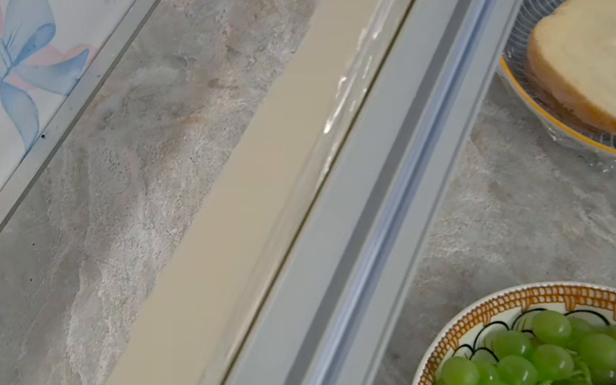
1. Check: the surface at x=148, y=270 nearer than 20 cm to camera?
No
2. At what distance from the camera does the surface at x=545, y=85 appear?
~41.3 cm
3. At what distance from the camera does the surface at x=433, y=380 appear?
~31.6 cm
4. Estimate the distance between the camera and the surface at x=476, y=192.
~40.9 cm
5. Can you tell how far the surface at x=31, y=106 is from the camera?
~38.9 cm
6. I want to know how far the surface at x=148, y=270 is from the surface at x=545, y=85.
~32.5 cm
